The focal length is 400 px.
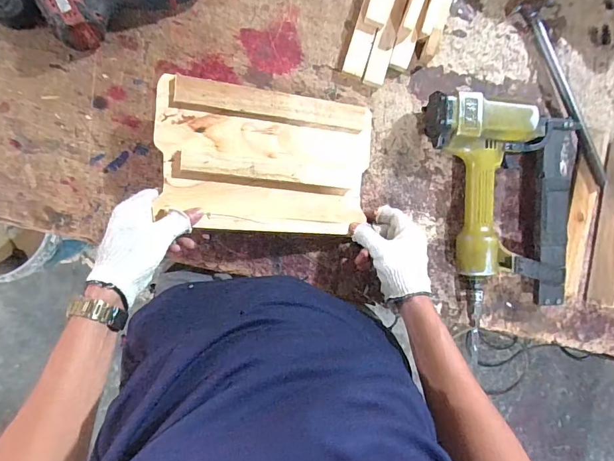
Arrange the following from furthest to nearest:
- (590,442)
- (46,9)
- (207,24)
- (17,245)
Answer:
(590,442)
(17,245)
(207,24)
(46,9)

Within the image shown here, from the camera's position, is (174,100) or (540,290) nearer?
(174,100)

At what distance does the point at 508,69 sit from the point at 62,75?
63.6 centimetres

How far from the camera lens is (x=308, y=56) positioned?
22.57 inches

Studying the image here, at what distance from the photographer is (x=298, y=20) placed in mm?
572

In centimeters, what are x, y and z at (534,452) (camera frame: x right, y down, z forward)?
(76.8, 74.7, 134.7)

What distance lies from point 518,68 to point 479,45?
72 millimetres

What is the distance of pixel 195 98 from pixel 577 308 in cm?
63.4

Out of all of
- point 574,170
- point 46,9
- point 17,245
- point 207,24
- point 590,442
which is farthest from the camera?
point 590,442

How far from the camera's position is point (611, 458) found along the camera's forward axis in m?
1.36

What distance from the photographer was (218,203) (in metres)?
0.50

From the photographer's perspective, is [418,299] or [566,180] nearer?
[418,299]

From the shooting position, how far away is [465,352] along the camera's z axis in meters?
1.38

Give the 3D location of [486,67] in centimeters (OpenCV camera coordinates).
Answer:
(27.1, -24.6, 60.5)

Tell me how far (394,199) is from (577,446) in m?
1.35

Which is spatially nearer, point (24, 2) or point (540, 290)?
point (24, 2)

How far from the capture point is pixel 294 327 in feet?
1.22

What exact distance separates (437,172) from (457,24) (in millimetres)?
223

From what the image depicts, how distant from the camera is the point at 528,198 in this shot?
1.948 feet

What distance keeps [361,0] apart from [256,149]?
10.57 inches

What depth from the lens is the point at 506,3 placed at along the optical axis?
607 mm

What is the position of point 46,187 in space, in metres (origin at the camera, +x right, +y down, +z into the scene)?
(-0.345, -0.057, 0.535)

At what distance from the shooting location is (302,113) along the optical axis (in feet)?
1.75
